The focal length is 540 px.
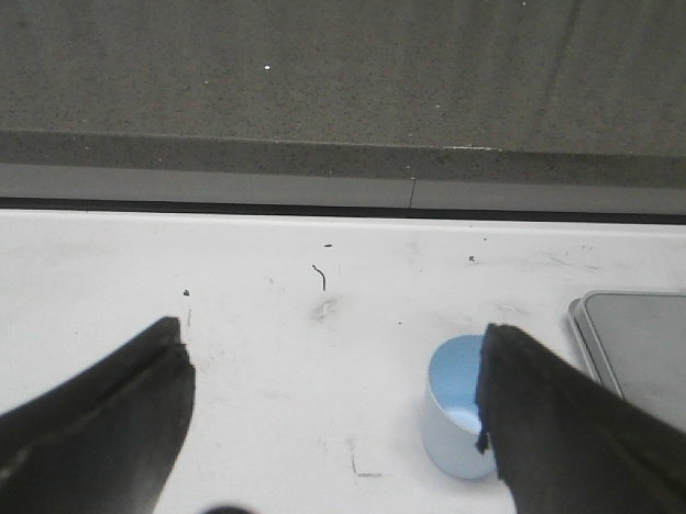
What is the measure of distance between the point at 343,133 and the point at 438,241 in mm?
149

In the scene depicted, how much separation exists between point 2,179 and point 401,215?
416 millimetres

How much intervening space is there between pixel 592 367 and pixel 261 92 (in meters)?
0.416

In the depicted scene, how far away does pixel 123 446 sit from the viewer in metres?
0.086

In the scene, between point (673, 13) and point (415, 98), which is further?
point (673, 13)

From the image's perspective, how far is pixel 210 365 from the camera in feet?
1.462

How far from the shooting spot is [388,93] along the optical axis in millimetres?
590

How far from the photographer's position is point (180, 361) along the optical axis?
0.338 feet

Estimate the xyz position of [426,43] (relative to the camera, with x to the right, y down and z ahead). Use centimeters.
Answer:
(10.8, -27.8, 69.2)

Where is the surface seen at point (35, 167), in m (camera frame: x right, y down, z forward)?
(-0.306, -0.090, 0.539)

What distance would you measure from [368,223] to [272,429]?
25.1 centimetres

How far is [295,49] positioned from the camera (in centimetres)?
65.9

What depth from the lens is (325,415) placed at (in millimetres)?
420

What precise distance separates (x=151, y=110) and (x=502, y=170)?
0.360m

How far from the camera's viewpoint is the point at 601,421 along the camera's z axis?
0.253ft

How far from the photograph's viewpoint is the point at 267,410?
0.420 m

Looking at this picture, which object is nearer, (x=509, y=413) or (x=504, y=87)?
(x=509, y=413)

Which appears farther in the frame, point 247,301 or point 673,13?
point 673,13

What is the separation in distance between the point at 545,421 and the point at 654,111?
0.620 metres

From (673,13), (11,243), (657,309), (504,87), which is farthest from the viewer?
(673,13)

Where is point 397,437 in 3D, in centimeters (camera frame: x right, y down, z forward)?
(4.1, 13.5, 41.0)

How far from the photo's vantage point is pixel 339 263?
536 millimetres

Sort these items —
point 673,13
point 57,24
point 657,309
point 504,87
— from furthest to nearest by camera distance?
point 673,13
point 57,24
point 504,87
point 657,309
